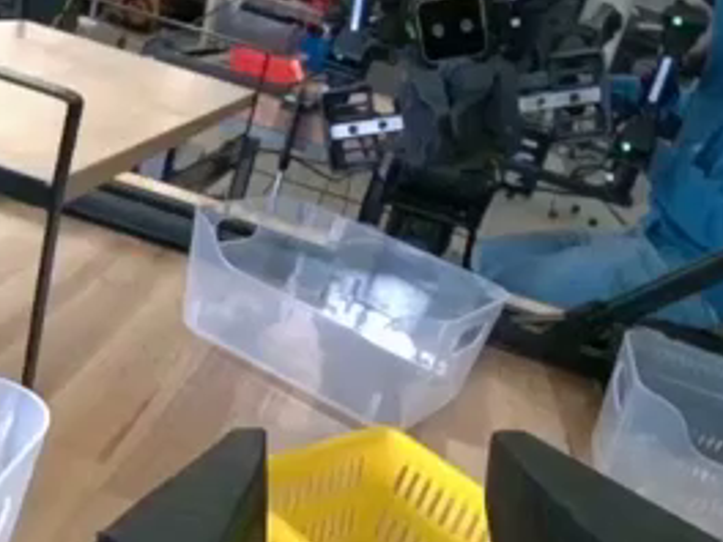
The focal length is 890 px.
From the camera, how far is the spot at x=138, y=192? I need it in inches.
From the lens, the spot at x=138, y=192 is about 32.1 in away.
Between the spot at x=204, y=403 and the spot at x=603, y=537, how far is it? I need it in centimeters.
The estimated distance from the spot at x=204, y=403 to the spot at x=603, y=537 is 45.4 cm.
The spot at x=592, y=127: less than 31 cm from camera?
no
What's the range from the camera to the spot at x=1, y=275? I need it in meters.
The range from the camera to the spot at x=1, y=275 is 0.596 m.
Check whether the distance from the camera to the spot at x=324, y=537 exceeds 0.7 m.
no
